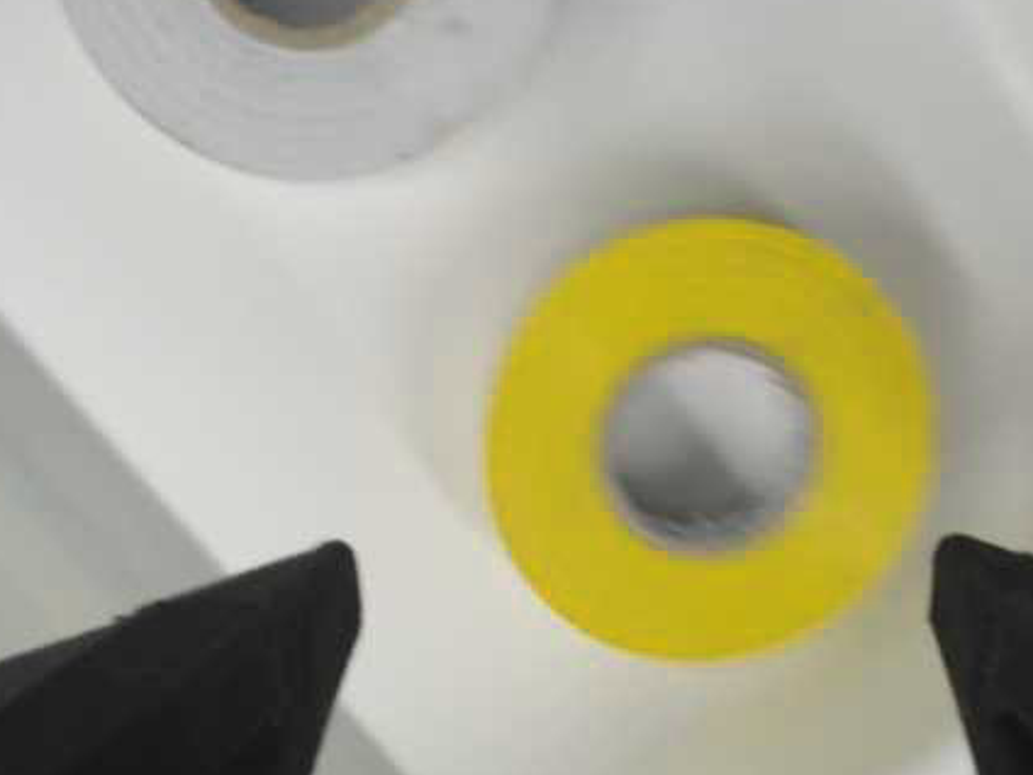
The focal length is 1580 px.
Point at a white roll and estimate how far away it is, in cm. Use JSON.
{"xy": [334, 98], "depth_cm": 24.2}
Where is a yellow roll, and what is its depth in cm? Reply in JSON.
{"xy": [693, 281], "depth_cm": 25.3}
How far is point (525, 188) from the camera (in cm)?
26.6
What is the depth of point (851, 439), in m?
0.261
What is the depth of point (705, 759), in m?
0.286
